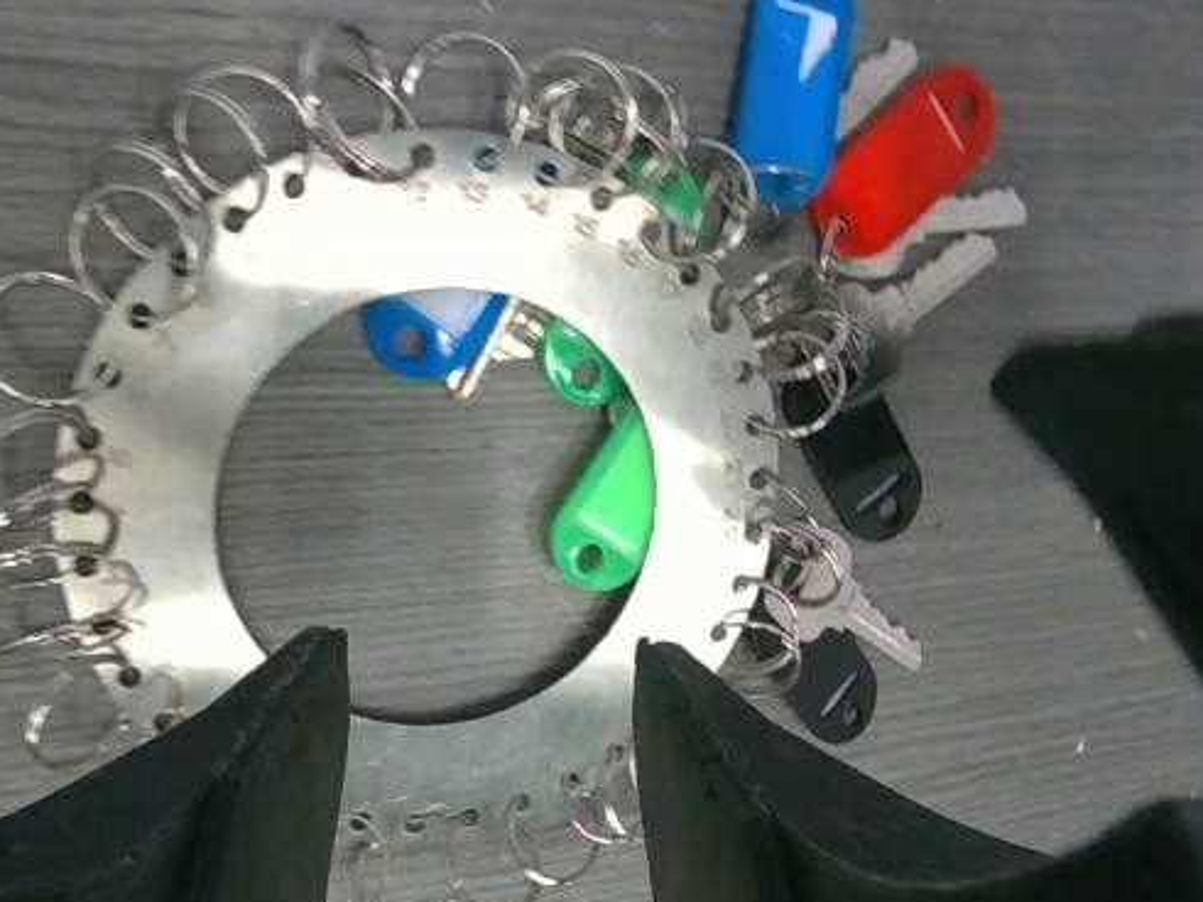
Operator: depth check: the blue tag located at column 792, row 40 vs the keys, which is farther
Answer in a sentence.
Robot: The farther one is the keys.
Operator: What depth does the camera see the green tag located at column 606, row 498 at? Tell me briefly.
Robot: Approximately 20.9 centimeters.
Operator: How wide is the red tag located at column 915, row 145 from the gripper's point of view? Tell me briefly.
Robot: Around 2.3 centimeters across.
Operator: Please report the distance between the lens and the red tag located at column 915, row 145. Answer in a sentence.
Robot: The red tag located at column 915, row 145 sits about 21.4 centimeters away.
